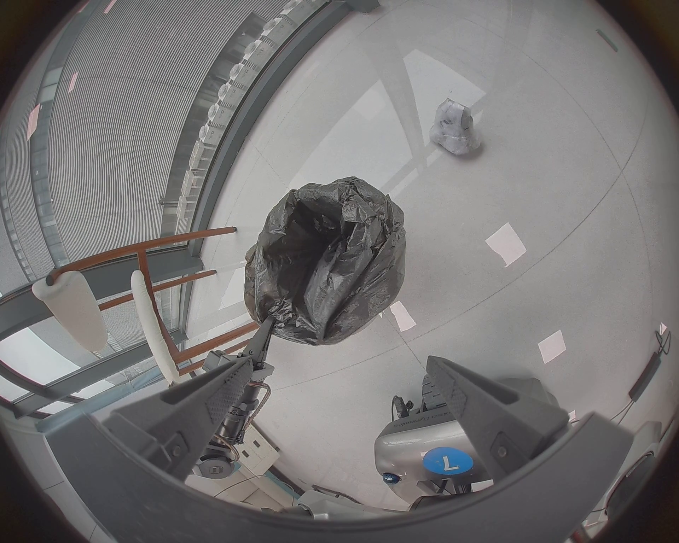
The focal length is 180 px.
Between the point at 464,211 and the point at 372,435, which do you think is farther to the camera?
the point at 372,435

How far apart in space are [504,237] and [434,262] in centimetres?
16.6

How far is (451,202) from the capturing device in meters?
0.34

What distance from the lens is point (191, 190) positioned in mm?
676

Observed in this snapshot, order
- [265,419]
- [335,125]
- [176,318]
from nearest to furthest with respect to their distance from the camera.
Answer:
1. [335,125]
2. [265,419]
3. [176,318]

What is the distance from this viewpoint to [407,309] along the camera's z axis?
44.1cm

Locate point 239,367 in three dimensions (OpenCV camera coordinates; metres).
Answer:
(-0.049, 0.046, 0.076)

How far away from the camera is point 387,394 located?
0.53m

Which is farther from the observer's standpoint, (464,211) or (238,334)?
(238,334)

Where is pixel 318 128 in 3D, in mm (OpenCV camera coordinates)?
(-56, -413, 432)

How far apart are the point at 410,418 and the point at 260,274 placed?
421mm

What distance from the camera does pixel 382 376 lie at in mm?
523

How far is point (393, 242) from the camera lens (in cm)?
19.7

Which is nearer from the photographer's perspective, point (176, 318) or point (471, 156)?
point (471, 156)

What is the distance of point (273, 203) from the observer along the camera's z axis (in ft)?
1.89

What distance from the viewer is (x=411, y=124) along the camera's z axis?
32.7cm

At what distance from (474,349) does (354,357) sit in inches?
14.01

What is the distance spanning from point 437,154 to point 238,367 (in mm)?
477

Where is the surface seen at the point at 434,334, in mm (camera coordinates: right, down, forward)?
(245, 157, 418)

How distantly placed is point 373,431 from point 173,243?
3.505 feet

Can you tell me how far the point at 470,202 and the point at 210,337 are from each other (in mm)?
1654

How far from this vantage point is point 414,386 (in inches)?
18.59

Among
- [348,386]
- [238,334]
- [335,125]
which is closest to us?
[335,125]
